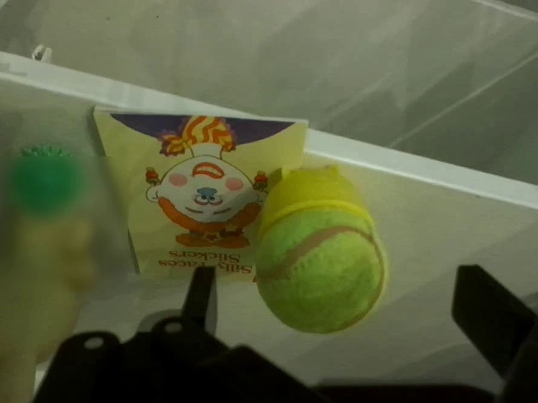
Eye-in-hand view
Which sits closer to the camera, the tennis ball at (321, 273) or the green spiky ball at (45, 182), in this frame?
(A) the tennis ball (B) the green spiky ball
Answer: A
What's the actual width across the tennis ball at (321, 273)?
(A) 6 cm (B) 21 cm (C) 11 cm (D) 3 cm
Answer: A
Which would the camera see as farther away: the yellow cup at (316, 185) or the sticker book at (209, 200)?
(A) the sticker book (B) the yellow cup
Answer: A
